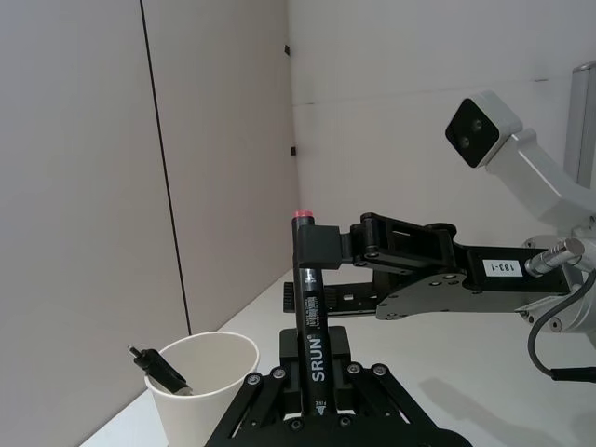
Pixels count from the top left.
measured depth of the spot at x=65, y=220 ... 35.4 centimetres.
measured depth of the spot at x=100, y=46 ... 38.1 centimetres.
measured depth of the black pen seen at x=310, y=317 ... 15.8 centimetres.
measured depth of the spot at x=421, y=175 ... 71.1 centimetres.
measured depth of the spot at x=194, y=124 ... 52.1 centimetres.
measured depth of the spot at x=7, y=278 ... 30.9 centimetres.
